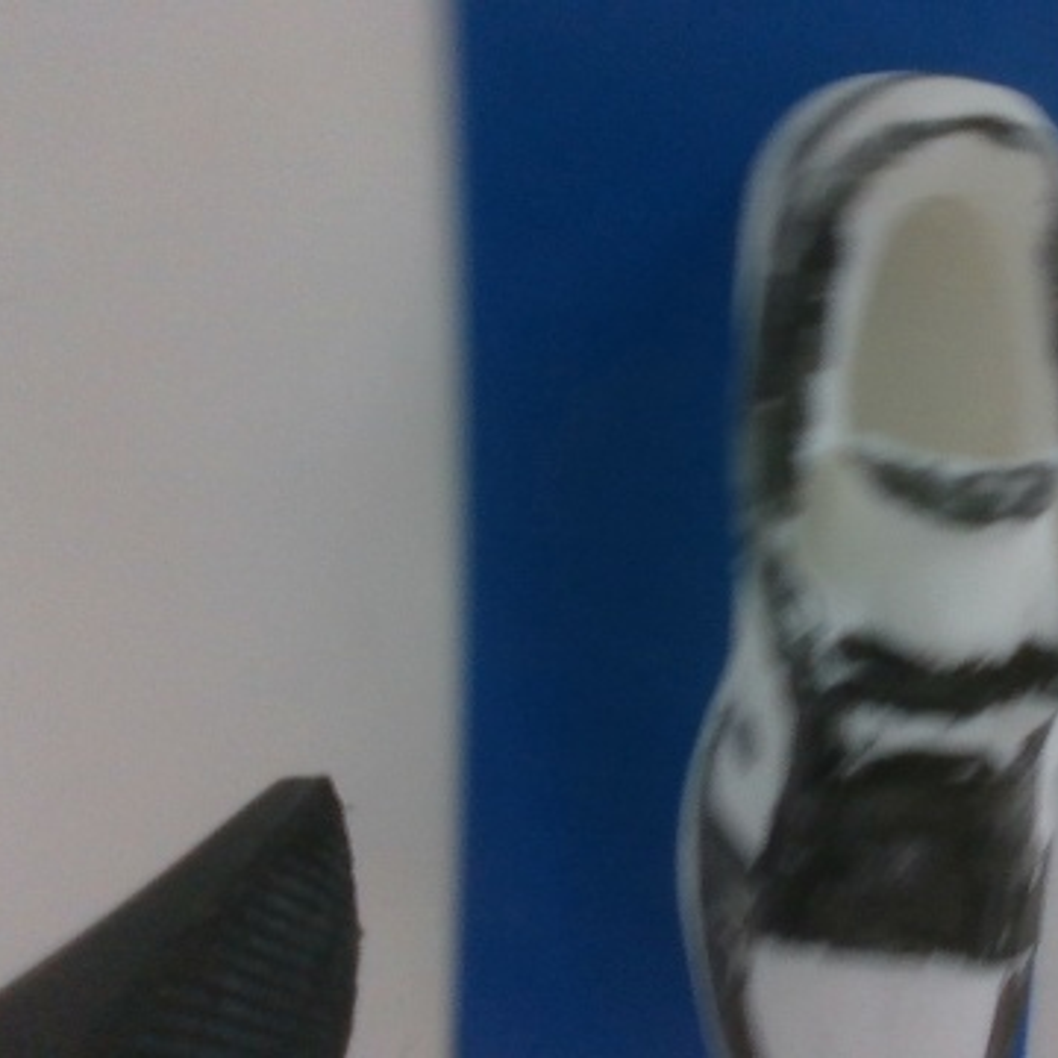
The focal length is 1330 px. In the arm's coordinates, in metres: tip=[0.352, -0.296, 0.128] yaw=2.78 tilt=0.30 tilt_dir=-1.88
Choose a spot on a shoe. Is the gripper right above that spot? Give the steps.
Shoe: pixel (924, 615)
Spot straight below the gripper: (760, 768)
Gap right in the picture: about 0.019 m
Gap up in the picture: about 0.019 m
Picture right, in the arm's axes = (cos(yaw), sin(yaw)) = (cos(2.78), sin(2.78)) = (-0.935, 0.354)
Picture up, in the arm's axes = (-sin(yaw), cos(yaw)) = (-0.354, -0.935)
Move = gap right * picture right + gap up * picture up = 0.019 * (-0.935, 0.354) + 0.019 * (-0.354, -0.935) = (-0.024, -0.011) m
New position = tip + move = (0.352, -0.296) + (-0.024, -0.011) = (0.328, -0.307) m
Distance to move = sqrt((-0.024)^2 + (-0.011)^2) = 0.026 m
Lined up (within 0.02 m)? 0.026 >= 0.02, so no
